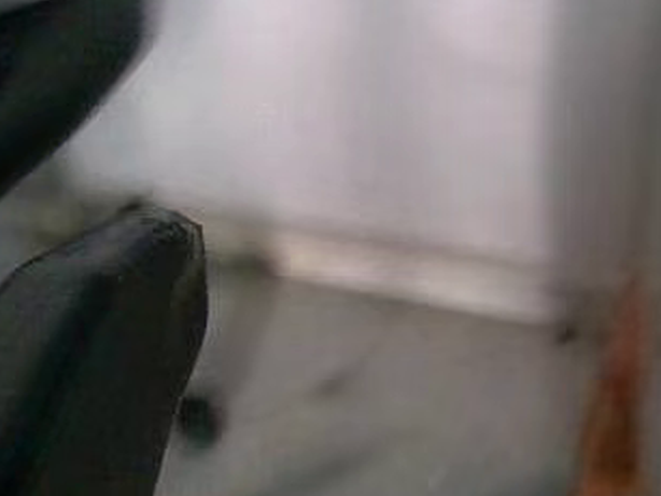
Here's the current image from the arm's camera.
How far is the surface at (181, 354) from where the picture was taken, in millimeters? 101 millimeters
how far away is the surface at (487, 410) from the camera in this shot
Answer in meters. 0.930 meters
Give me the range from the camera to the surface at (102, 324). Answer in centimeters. 7.4 centimeters
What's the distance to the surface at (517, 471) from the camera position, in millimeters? 880 millimeters
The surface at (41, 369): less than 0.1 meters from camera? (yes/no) yes
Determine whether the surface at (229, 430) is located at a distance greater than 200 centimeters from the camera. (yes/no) no
